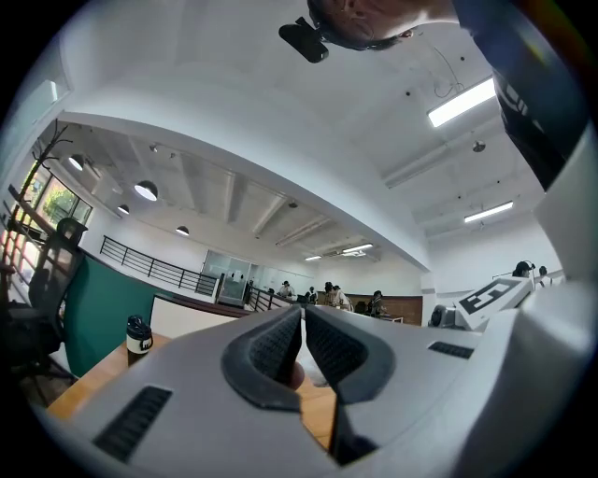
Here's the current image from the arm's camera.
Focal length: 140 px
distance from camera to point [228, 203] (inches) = 160.7
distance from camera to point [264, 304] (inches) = 147.5
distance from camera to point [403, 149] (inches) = 71.7
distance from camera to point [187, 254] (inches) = 172.6
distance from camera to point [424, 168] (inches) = 69.5
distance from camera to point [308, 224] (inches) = 170.6
